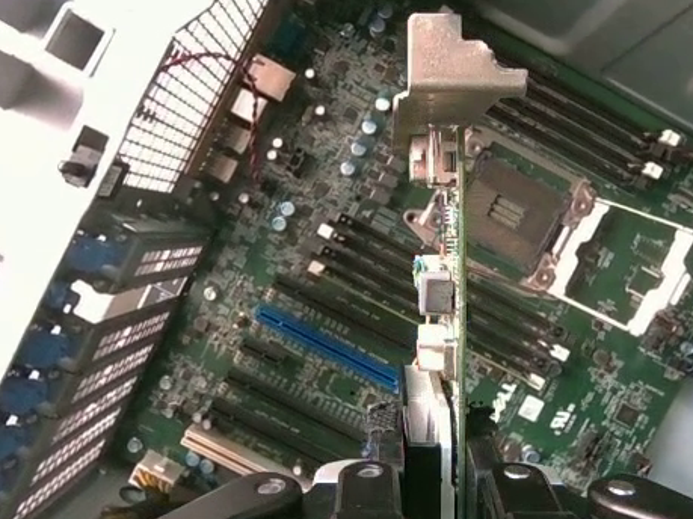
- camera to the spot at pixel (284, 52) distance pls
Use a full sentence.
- The camera is separated from the spot at pixel (284, 52) by 0.336 m.
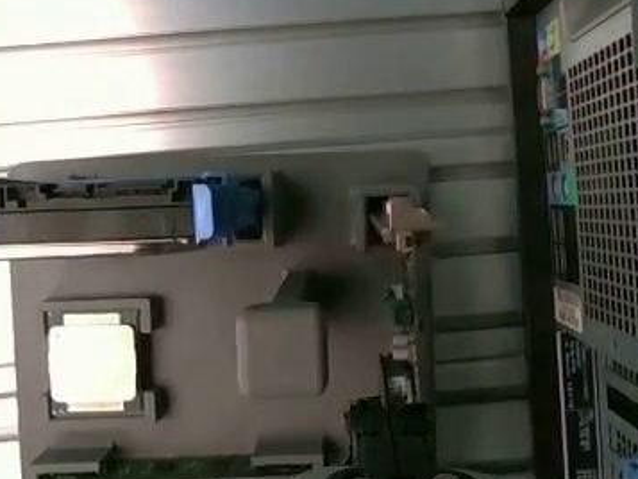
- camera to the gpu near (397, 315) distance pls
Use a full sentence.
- The camera is separated from the gpu near (397, 315) by 0.300 m.
